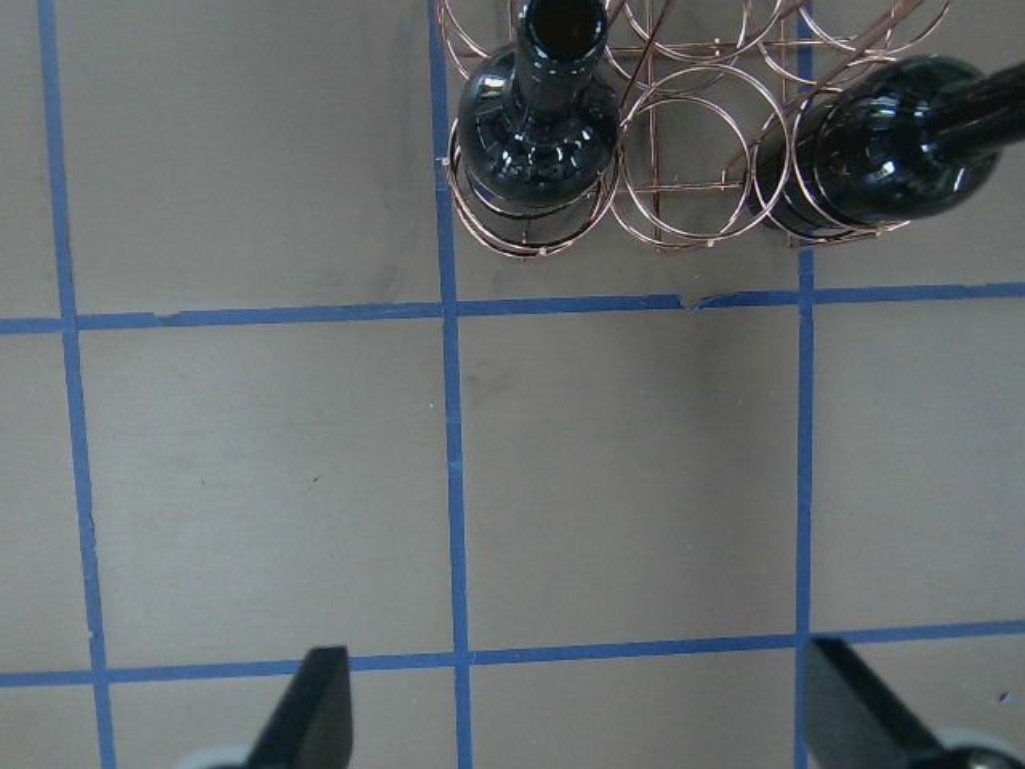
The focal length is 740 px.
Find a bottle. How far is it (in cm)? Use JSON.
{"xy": [538, 119], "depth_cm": 28.9}
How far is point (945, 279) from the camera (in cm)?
49.6
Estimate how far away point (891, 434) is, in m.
0.51
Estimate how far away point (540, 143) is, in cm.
30.2
